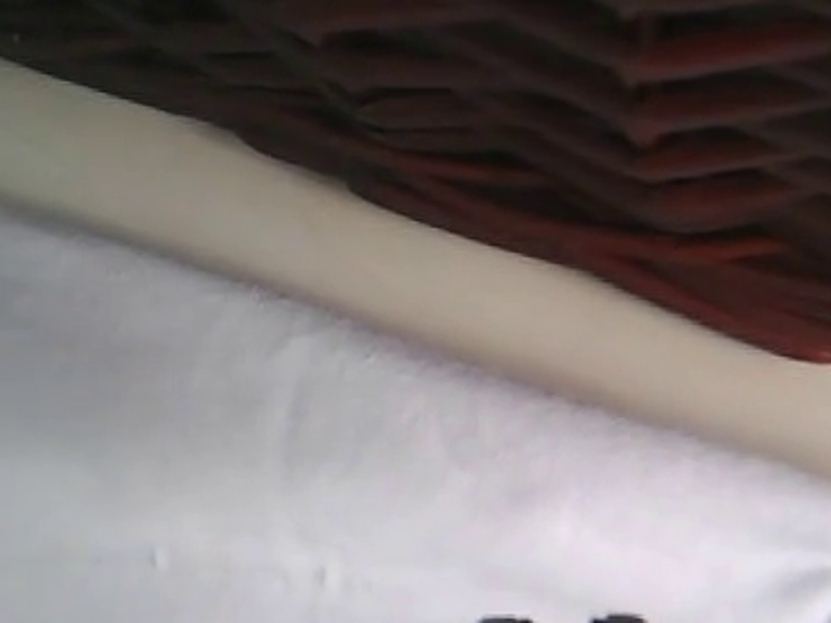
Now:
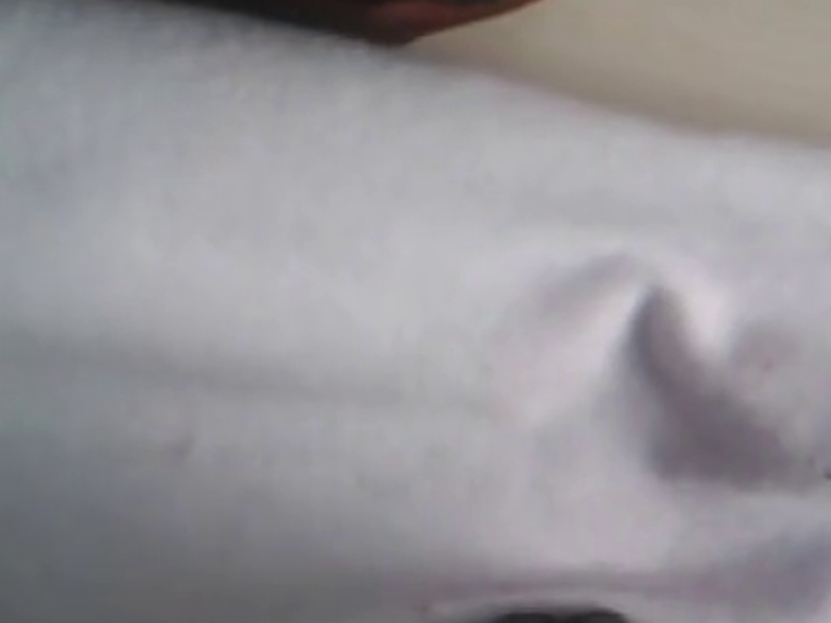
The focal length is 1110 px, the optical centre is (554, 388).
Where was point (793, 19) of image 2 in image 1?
out of view
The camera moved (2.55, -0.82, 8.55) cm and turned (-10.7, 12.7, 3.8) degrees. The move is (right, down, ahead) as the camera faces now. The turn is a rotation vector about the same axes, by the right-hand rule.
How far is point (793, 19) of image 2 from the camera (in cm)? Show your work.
Same point in image 1: out of view, so can't triangulate
Depth ~ 12.5 cm
